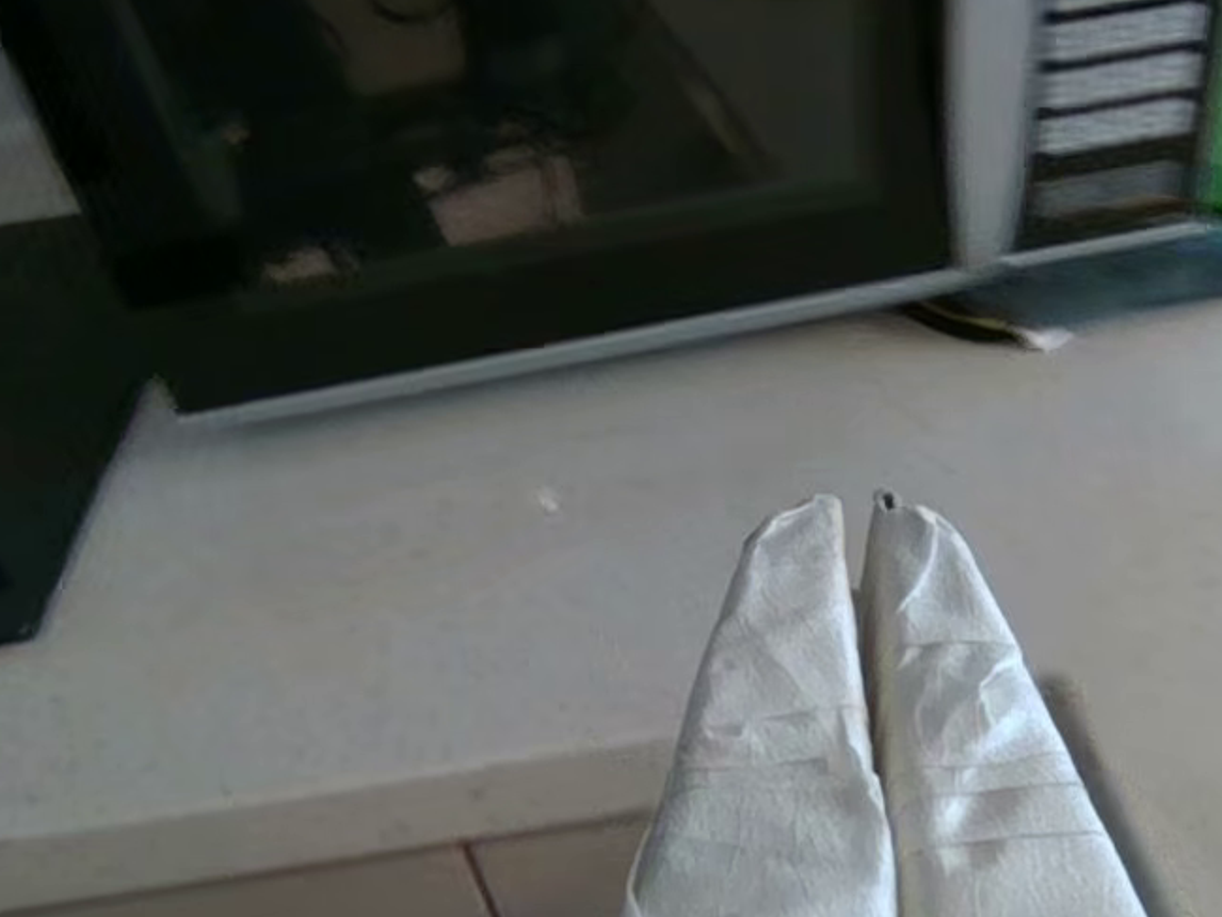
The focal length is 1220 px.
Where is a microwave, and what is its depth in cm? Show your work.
Location: (462, 155)
Edges: (63, 170), (1200, 170)
Size in pixels = 1200 - 63 = 1137 px
True size ≈ 48.2 cm
Depth = focal length × true size / size in pixels = 1220 × 48.2 / 1137 = 51.7 cm
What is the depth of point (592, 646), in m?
0.45
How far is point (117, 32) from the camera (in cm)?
43.7
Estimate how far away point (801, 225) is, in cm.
53.1
